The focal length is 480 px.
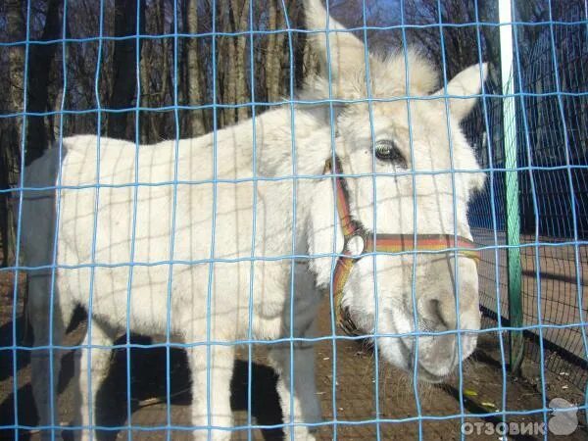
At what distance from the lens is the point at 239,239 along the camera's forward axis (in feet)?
8.39

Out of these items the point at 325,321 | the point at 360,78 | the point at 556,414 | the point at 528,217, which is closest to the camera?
the point at 360,78

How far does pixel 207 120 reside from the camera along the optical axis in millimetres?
13086

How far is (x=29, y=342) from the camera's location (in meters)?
4.99

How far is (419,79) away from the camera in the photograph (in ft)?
7.66

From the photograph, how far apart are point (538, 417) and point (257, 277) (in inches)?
97.1

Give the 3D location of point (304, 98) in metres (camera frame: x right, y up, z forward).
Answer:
(0.05, 0.64, 2.49)

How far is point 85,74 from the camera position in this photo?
18.5 meters

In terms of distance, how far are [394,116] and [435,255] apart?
25.0 inches

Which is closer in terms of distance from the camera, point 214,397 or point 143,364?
point 214,397

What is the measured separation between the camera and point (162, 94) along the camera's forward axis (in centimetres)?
1573

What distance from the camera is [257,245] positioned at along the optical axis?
100 inches

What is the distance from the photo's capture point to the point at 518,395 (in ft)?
12.7

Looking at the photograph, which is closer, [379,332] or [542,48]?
[379,332]

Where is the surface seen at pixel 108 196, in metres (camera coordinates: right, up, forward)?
(-1.17, 0.15, 2.99)

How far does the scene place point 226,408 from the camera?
248cm

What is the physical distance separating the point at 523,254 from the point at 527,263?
3.75 m

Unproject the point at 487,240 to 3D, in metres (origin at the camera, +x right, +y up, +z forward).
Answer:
(2.08, -0.22, 5.13)

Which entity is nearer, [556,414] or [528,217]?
[556,414]

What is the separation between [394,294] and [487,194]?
3.99 m

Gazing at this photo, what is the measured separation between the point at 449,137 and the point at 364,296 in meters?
0.70

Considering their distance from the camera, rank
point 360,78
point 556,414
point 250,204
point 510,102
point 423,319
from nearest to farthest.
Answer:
point 423,319 < point 360,78 < point 250,204 < point 556,414 < point 510,102

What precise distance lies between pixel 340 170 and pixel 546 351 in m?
3.50
